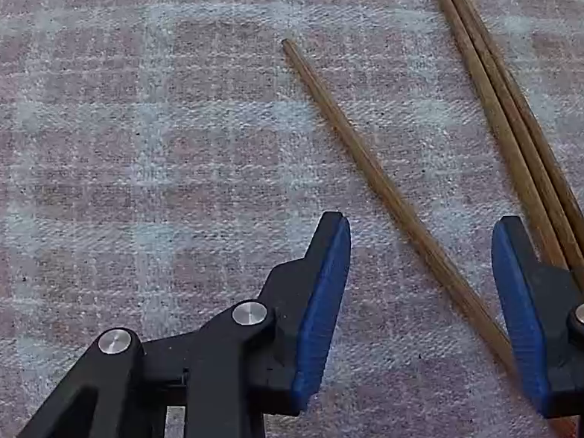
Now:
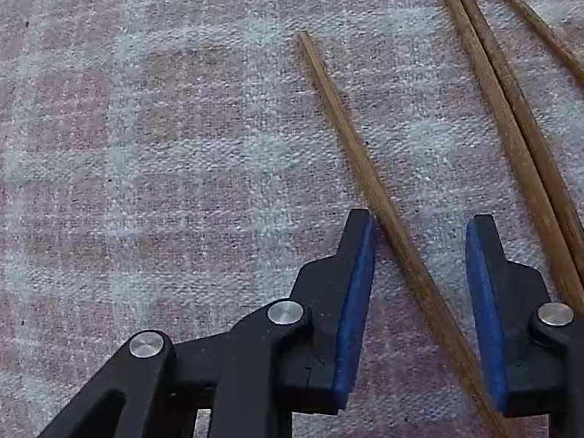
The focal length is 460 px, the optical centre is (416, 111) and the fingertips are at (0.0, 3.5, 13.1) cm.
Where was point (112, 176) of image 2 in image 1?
[141, 130]
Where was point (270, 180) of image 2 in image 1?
[298, 140]
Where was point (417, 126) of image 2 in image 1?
[421, 103]
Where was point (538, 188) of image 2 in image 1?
[519, 160]
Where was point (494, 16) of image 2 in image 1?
[484, 24]
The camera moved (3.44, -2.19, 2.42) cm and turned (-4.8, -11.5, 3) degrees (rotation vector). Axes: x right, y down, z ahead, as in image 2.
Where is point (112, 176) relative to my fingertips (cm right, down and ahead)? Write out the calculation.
Match in image 1: (141, 130)
Lens distortion: too large to triangulate
Estimated depth ≈ 12.1 cm
Right of the camera ≈ -9.6 cm
Down from the camera ≈ 2.0 cm
Offset = (right, down, depth) − fingertips = (-9.6, 2.0, 12.1) − (0.0, 3.5, 13.1) = (-9.6, -1.5, -1.0) cm
If I closed now, would that point be between the fingertips? no
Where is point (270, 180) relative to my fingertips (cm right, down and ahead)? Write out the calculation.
Match in image 1: (298, 140)
Lens distortion: small
Corrected for the turn = (298, 140) rotated by (4.8, 11.5, -3) degrees = (394, 105)
Disparity in x = 394 − 270 = 124 px
Pixels from centre = 394 − 416 = -22 px
Depth = (focal length × move right − pixels from centre × move ahead) / disparity = (460 × 3.44 − (-22) × 2.42) / 124 = (1582.4 − (-53.24)) / 124 = 1635.64 / 124 = 13.2 cm
Right of the camera ≈ -4.3 cm
Down from the camera ≈ 2.1 cm
Offset = (right, down, depth) − fingertips = (-4.3, 2.1, 13.2) − (0.0, 3.5, 13.1) = (-4.3, -1.4, 0.1) cm
If I closed now, would that point be between the fingertips? maybe
